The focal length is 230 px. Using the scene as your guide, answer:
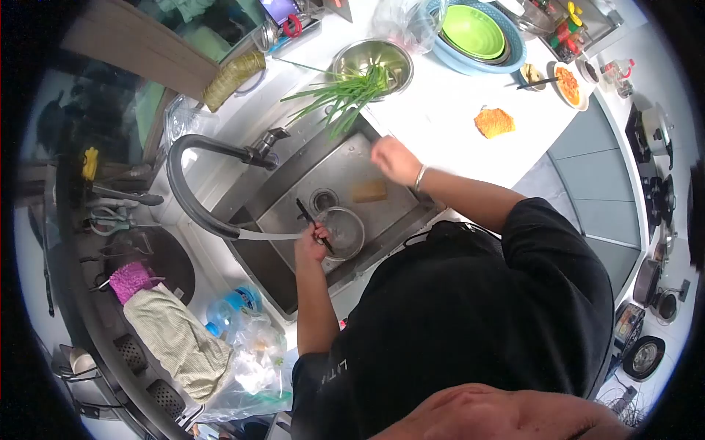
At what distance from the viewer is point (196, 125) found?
46.2 centimetres

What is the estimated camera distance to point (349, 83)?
0.464 meters

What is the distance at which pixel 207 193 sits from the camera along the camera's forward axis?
2.002 feet

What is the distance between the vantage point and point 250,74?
407 millimetres

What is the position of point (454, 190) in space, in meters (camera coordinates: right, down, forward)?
(0.181, -0.052, 0.415)

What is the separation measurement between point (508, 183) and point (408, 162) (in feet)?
1.066

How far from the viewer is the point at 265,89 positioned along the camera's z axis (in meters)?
0.460

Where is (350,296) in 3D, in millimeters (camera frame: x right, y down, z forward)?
(-31, 216, 594)

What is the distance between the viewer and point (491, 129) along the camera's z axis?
0.511m

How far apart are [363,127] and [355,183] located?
20.4 cm

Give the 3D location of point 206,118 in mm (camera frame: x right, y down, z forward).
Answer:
(-423, -271, 465)

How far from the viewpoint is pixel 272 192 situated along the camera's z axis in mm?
818

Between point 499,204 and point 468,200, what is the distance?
64 millimetres

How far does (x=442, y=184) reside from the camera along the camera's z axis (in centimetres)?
43.1

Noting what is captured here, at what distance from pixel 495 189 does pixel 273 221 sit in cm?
76.8

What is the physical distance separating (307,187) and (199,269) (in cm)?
48.6

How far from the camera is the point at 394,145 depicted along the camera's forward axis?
47.1 cm

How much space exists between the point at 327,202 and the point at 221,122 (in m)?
0.499
